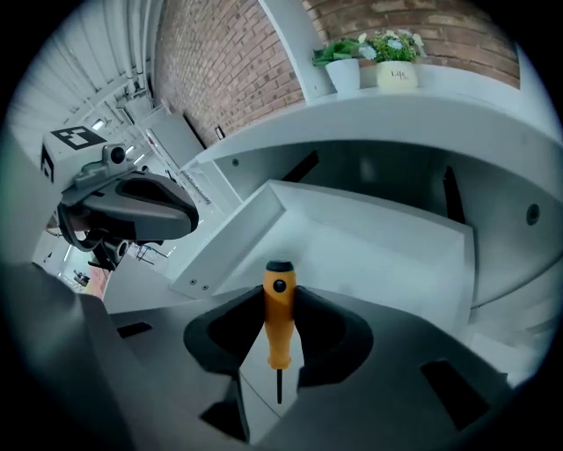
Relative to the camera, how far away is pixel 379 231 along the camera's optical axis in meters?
0.16

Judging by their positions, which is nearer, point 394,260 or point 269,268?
point 269,268

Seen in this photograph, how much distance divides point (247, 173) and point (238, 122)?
111.4 cm

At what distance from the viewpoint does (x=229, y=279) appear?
0.26 m

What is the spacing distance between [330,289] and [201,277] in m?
0.24

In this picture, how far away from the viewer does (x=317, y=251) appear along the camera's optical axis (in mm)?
227

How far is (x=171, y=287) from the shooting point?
0.616 feet

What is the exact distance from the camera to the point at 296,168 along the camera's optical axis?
0.36 meters

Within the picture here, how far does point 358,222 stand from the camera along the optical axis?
183 mm

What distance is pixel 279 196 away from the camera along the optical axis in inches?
11.70

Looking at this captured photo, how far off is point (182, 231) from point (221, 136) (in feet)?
5.45

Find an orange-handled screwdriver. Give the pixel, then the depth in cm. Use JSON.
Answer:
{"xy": [278, 313], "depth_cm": 9.6}

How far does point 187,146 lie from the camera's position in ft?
5.21

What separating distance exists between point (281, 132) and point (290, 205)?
0.23 metres

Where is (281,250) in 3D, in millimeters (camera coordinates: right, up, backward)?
(0, -53, -258)

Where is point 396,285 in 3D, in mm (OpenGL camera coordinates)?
(162, -88, -141)

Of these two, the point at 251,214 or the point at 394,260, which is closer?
the point at 394,260

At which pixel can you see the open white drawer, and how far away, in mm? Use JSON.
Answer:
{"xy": [369, 238], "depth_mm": 191}

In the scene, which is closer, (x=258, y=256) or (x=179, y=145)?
(x=258, y=256)
